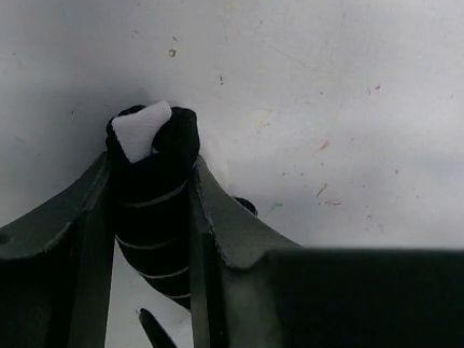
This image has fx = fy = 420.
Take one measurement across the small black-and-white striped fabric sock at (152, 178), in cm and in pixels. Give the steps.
Real size ≈ 6.4 cm
Edges: (152, 106), (152, 287)
Apparent size = 287 - 106 = 181 px
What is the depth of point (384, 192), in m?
0.253
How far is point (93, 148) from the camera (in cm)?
15.2
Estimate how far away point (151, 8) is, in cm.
14.4
